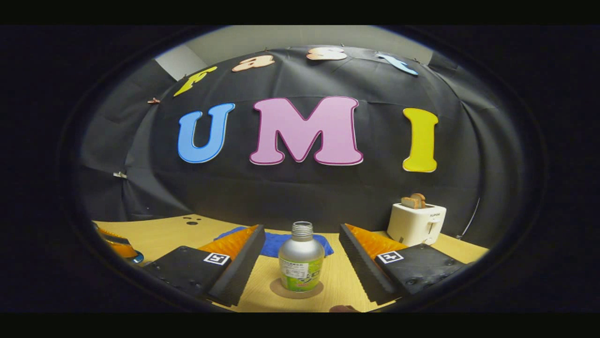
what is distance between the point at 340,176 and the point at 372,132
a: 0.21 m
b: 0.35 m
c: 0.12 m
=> a
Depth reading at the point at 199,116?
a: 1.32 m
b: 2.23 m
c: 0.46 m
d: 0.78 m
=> c
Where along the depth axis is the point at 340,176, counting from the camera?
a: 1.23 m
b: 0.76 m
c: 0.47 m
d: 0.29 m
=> c
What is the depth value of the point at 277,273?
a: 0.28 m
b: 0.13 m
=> a
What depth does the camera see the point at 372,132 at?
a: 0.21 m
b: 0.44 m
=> b
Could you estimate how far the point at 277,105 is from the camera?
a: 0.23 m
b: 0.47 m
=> b
